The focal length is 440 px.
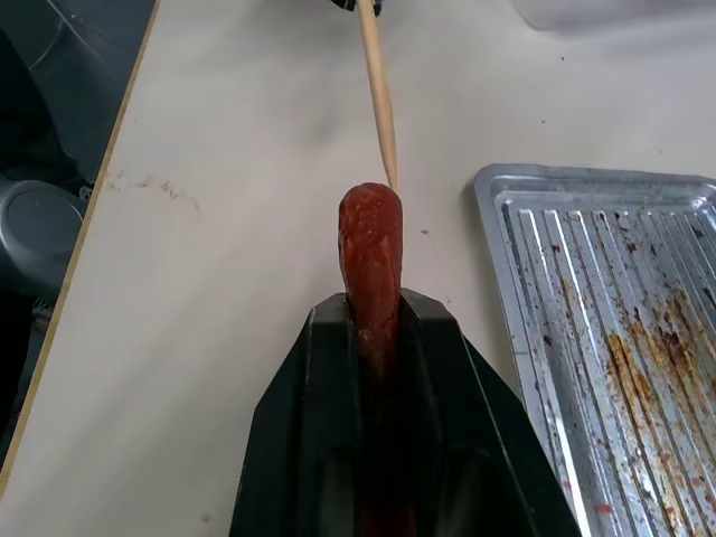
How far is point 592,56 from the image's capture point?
0.951 ft

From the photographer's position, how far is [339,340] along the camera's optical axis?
0.231ft

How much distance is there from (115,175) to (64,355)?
0.297ft

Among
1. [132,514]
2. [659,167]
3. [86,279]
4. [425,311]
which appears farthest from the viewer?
[659,167]

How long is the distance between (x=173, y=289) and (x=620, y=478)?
185mm

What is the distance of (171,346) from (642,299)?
0.20m

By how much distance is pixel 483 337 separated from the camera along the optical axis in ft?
0.60

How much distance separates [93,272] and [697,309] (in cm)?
26.2

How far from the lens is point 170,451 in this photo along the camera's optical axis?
0.15 meters

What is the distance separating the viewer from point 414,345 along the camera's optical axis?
72 millimetres

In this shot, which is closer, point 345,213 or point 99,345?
point 345,213

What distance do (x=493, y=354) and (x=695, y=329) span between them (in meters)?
0.09

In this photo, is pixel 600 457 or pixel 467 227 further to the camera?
pixel 467 227

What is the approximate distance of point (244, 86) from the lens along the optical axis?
0.25 meters

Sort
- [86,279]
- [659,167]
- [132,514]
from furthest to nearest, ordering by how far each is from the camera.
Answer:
1. [659,167]
2. [86,279]
3. [132,514]

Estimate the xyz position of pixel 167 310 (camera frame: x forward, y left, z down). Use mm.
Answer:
(175, 73, 17)

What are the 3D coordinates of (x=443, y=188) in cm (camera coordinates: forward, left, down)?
(22.1, -4.6, -4.0)

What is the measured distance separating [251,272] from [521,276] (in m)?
0.12

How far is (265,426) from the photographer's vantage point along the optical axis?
6.3 centimetres

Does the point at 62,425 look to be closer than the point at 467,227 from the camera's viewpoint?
Yes

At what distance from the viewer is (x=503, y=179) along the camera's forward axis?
8.26 inches

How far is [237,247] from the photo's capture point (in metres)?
0.19

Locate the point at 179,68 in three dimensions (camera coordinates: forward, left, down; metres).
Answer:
(0.252, 0.099, -0.115)
